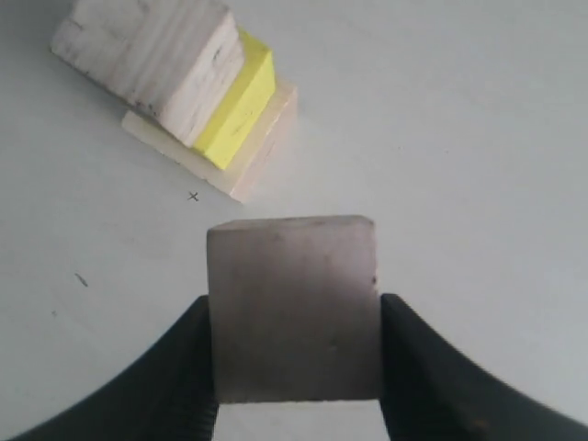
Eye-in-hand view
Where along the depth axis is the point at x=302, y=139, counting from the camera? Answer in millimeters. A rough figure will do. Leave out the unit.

359

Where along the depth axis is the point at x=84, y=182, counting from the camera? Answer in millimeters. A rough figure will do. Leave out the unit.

360

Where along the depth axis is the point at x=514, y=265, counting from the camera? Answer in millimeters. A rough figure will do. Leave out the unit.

352

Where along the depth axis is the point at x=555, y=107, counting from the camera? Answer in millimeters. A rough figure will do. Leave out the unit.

357

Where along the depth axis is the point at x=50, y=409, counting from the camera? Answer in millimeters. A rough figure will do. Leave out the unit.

350

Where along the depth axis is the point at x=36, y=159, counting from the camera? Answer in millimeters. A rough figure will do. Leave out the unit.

362

